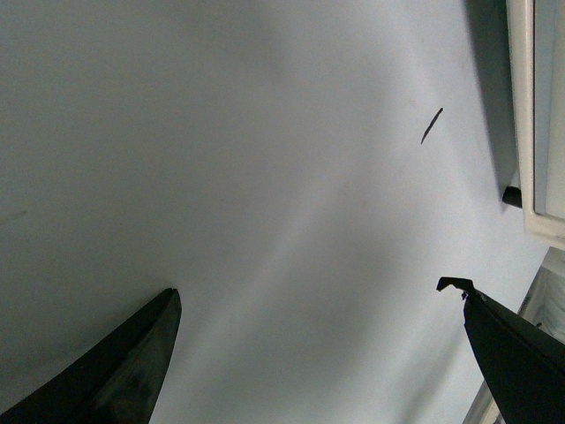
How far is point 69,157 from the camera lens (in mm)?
71

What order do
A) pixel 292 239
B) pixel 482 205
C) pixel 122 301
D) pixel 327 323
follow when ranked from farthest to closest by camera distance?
pixel 482 205 → pixel 327 323 → pixel 292 239 → pixel 122 301

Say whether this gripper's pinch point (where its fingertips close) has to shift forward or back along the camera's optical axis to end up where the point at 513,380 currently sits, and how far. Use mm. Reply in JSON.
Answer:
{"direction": "back", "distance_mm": 23}

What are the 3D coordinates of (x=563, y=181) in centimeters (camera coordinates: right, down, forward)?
(17.7, -2.2, 22.0)

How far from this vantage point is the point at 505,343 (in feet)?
0.26

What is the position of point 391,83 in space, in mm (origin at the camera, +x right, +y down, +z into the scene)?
(43, -53, 140)

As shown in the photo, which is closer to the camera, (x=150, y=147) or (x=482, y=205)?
(x=150, y=147)

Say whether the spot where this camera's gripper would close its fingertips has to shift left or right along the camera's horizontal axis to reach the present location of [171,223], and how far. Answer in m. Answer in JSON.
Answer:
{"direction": "left", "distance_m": 0.038}

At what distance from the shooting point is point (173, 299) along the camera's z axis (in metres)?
0.09

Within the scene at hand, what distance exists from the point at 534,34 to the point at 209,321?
0.17 metres

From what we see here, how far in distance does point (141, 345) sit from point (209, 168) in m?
0.05

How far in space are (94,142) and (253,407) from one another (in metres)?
0.12

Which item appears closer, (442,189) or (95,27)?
(95,27)

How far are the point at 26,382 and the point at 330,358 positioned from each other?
137 millimetres

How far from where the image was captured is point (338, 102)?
0.12 m

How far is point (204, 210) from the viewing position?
9.7cm

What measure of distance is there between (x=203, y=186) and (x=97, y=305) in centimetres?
3.9

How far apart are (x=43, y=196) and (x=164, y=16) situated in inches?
1.77

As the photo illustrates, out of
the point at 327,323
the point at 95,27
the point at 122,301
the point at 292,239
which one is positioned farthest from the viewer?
the point at 327,323

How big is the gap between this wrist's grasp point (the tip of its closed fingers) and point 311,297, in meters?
0.05

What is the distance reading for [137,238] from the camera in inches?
3.41

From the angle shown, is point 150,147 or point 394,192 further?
point 394,192

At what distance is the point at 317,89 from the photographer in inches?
4.42

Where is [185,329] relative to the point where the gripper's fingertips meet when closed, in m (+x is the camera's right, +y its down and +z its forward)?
(-0.038, 0.013, 0.005)

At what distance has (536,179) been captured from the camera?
0.23 m

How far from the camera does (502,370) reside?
0.269ft

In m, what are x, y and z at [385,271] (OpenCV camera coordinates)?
(0.057, 0.030, 0.195)
